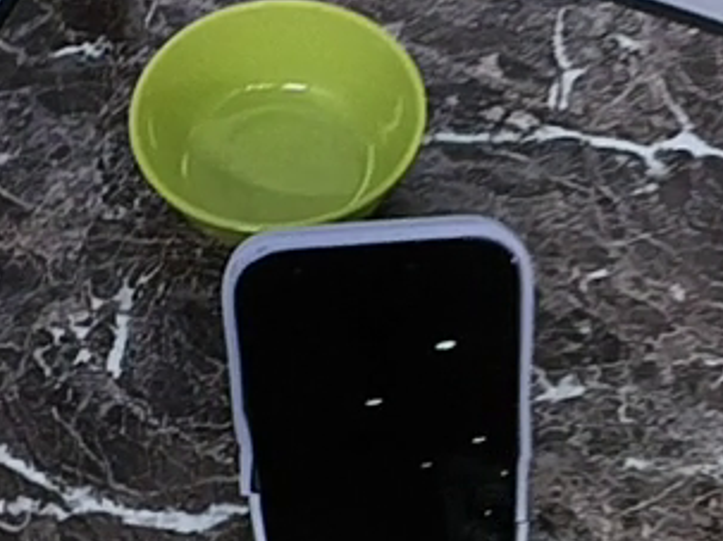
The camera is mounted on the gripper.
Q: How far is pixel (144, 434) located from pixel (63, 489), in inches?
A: I'd say 1.5 inches.
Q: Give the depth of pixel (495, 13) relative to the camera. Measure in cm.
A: 40.6 centimetres from the camera.
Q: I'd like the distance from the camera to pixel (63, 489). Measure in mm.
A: 287 millimetres or so.
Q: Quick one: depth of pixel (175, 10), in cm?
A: It's roughly 39.7 centimetres from the lens.
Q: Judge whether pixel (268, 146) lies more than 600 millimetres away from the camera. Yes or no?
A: No.
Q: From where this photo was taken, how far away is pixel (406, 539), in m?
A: That's 0.218 metres.
